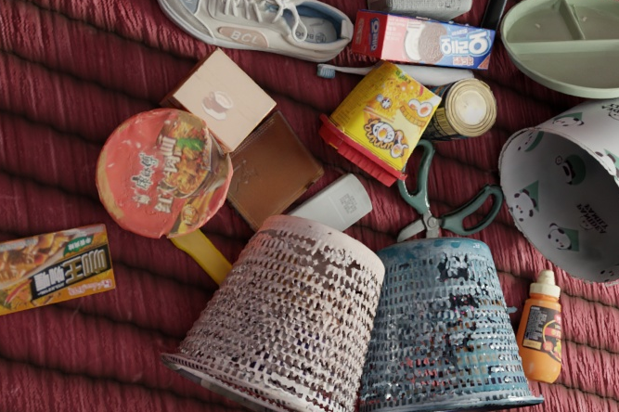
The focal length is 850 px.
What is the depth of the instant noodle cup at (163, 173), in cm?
93.5
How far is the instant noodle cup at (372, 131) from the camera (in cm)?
104.5
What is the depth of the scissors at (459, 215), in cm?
112.7
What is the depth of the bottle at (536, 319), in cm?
115.8
